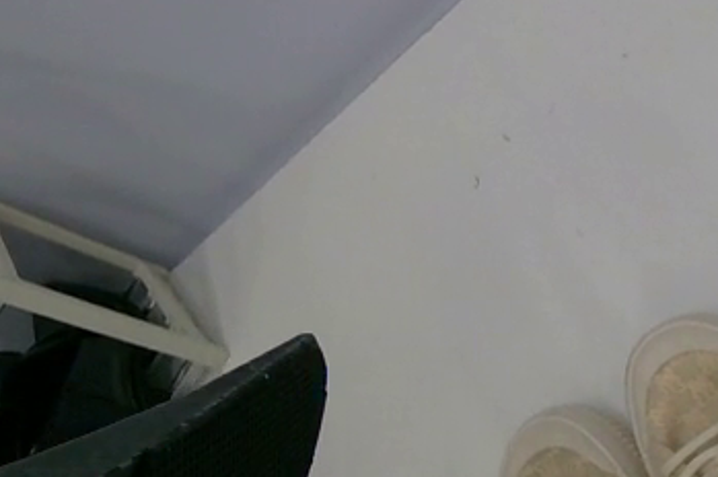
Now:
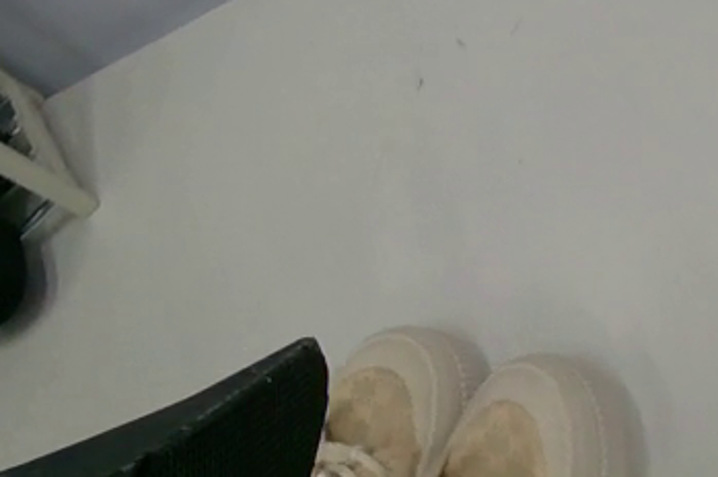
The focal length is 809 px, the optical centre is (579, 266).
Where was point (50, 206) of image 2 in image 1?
[189, 365]
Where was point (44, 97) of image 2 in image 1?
[168, 270]
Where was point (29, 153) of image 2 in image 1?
[165, 322]
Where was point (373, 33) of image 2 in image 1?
[428, 146]
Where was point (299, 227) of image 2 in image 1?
[398, 337]
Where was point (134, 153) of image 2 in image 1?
[249, 302]
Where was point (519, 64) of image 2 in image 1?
[561, 143]
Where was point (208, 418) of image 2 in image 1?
on the gripper
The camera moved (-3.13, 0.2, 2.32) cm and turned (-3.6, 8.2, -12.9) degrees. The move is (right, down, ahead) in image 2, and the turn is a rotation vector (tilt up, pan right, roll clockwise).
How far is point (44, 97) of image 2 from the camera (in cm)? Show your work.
Match in image 1: (168, 270)
Lens distortion: too large to triangulate
Estimated depth ≈ 75.2 cm
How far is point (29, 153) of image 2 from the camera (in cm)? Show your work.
Match in image 1: (165, 322)
Lens distortion: too large to triangulate
Estimated depth ≈ 65.7 cm
